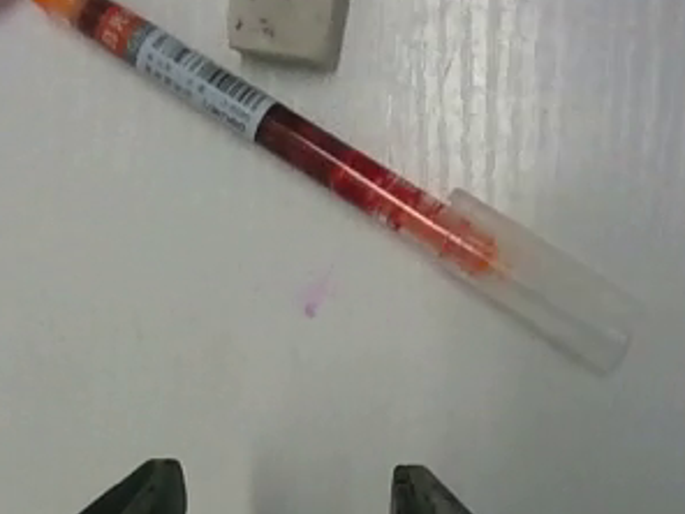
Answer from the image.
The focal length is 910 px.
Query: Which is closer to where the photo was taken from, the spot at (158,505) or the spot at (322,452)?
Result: The spot at (158,505)
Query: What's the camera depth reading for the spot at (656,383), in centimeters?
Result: ~17.9cm
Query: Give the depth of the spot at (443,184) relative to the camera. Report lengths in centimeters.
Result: ~18.6cm
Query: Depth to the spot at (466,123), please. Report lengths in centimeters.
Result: ~18.5cm
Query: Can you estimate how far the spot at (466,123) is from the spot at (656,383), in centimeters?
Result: ~6.4cm
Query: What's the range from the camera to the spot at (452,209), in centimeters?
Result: ~18.4cm
